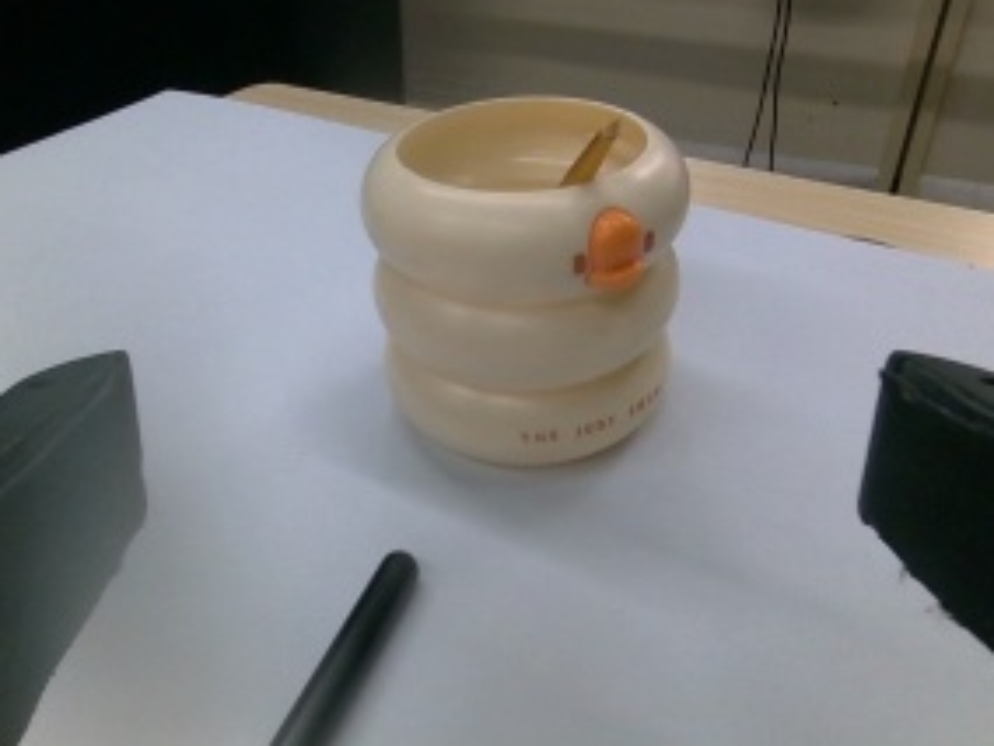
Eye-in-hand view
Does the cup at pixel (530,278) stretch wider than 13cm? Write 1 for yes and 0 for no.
0
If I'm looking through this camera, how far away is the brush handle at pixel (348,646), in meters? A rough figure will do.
About 0.20m.
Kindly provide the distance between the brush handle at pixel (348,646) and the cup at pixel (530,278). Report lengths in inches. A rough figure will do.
About 4in.
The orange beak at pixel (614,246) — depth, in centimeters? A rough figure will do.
About 20cm.
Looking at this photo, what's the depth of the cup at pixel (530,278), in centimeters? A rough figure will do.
About 21cm.
